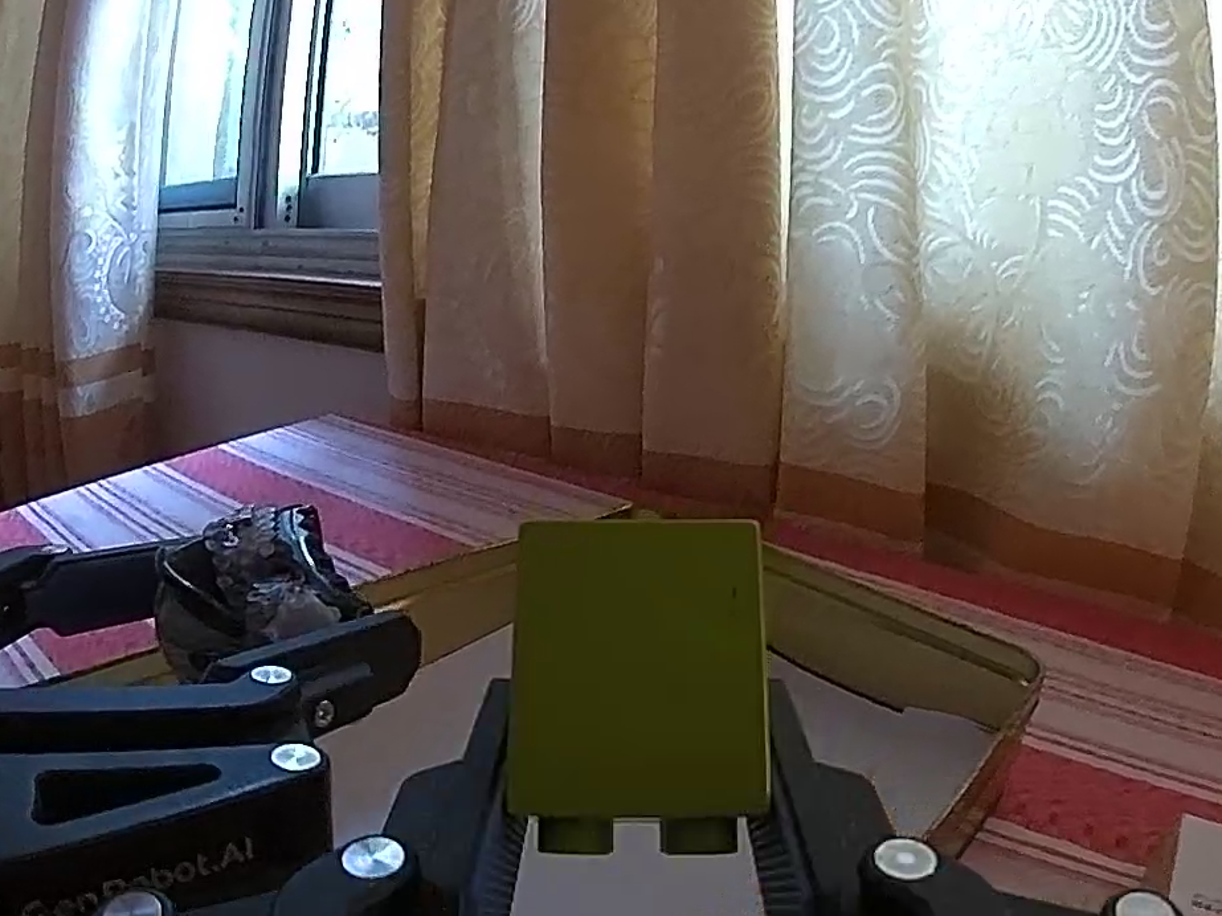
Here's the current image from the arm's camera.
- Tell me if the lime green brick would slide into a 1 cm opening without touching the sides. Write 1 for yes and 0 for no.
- 0
